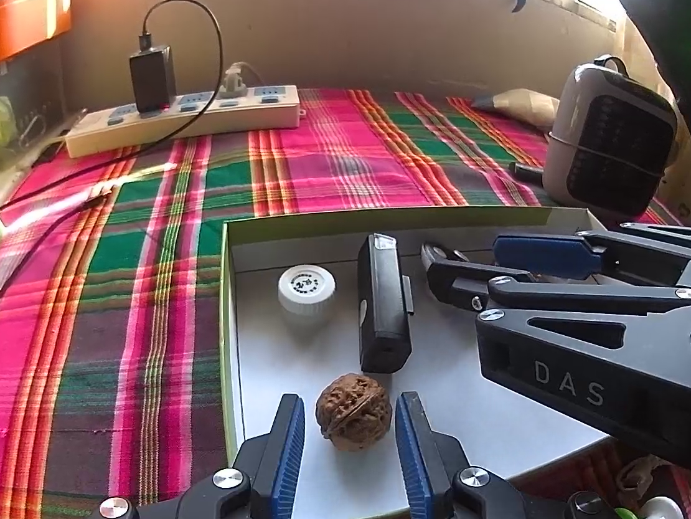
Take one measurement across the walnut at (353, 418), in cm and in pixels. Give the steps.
Physical size ≈ 2.8 cm
Edge pixels: (353, 374), (353, 450)
Size in the image = 450 − 374 = 76 px
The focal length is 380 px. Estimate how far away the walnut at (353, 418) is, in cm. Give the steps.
Distance = focal length × physical size ÷ size in the image = 380 × 2.8 ÷ 76 = 14.0 cm
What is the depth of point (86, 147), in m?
0.304
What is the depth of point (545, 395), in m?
0.081
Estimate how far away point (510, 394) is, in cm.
16.7
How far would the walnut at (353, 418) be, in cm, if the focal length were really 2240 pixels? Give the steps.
Distance = focal length × physical size ÷ size in the image = 2240 × 2.8 ÷ 76 = 82.5 cm
